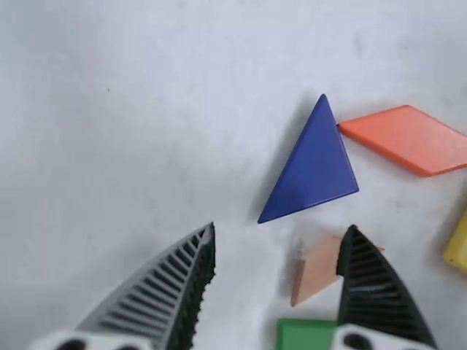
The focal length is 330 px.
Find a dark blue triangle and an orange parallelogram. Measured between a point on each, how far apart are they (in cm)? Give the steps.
Dark blue triangle: at (314, 168), depth ≈ 13.9 cm
Orange parallelogram: at (408, 139), depth ≈ 14.4 cm
Difference across the image ≈ 4.4 cm
Depth difference = 14.4 - 13.9 = 0.5 cm
Total distance = √(difference across the image² + depth difference²) = √(4.4² + 0.5²) = 4.4 cm
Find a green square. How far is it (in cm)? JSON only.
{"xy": [303, 335], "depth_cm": 13.7}
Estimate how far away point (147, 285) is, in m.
0.092
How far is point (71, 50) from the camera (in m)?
0.150
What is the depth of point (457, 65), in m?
0.152
